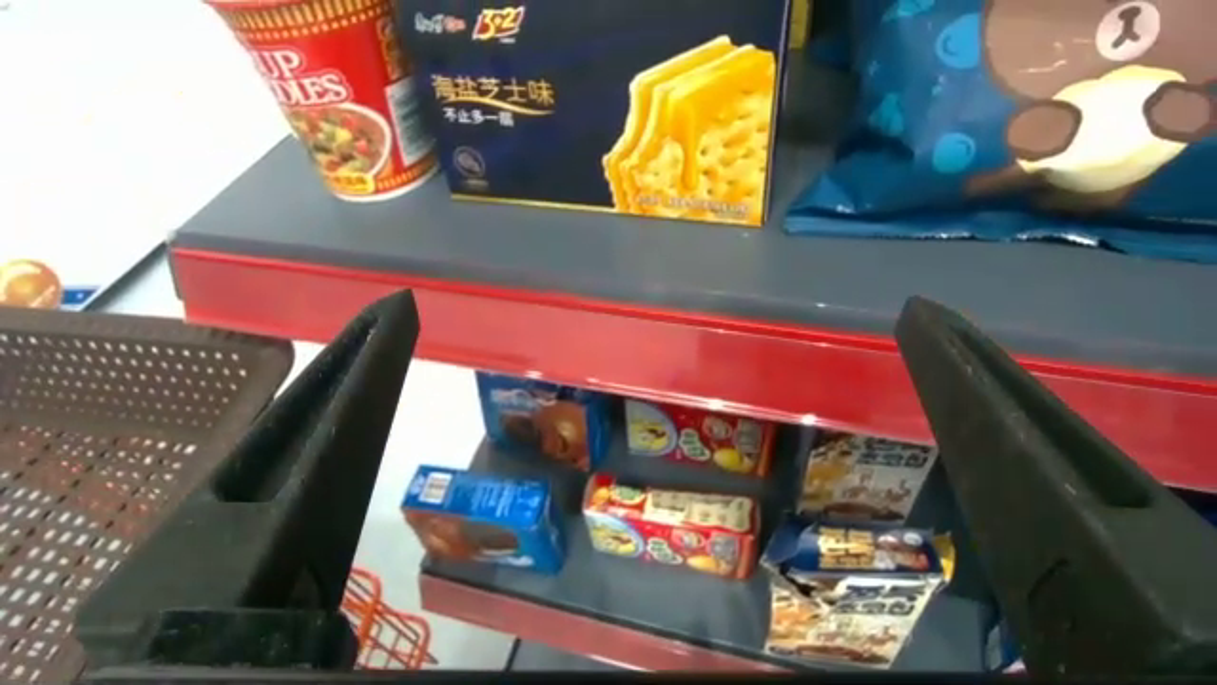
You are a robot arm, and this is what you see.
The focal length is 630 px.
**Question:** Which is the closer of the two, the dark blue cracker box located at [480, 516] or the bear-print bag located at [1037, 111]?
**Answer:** bear-print bag

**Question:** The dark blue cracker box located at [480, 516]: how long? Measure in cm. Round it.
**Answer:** 15

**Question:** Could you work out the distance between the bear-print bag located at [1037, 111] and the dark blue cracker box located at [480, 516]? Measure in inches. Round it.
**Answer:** 19

